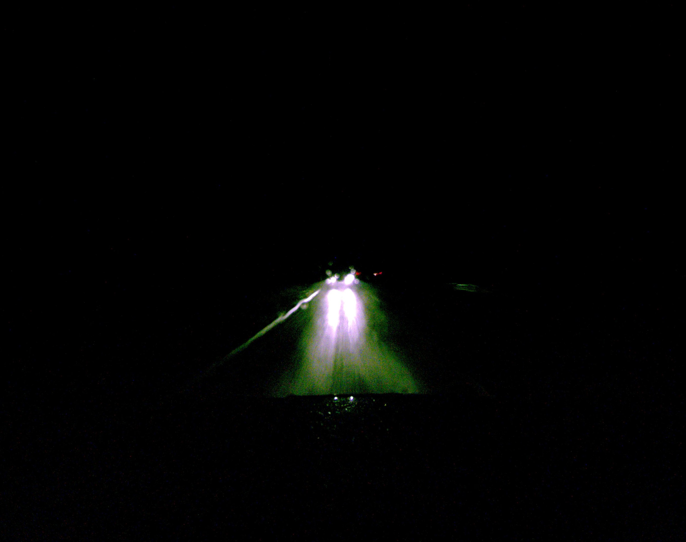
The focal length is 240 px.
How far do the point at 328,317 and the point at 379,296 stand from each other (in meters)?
7.20

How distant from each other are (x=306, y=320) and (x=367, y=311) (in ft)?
9.09

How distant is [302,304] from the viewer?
1194 centimetres

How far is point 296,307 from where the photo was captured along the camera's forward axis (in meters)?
10.7

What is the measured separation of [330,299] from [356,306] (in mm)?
3240

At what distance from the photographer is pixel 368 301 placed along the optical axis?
13134 millimetres

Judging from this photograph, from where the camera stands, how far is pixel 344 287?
80.8ft

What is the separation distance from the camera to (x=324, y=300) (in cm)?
1391

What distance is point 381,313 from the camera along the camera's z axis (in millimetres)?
9306

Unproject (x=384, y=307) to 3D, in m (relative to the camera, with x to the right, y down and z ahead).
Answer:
(1.81, 1.52, 10.77)

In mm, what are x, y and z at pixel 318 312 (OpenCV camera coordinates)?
(-1074, 1605, 9921)

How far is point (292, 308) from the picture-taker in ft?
33.8

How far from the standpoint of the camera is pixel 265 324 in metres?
7.14

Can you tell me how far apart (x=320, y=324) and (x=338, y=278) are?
16621 millimetres

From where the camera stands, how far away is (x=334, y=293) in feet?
58.2

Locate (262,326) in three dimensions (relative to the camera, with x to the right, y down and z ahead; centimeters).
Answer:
(-231, 148, 678)
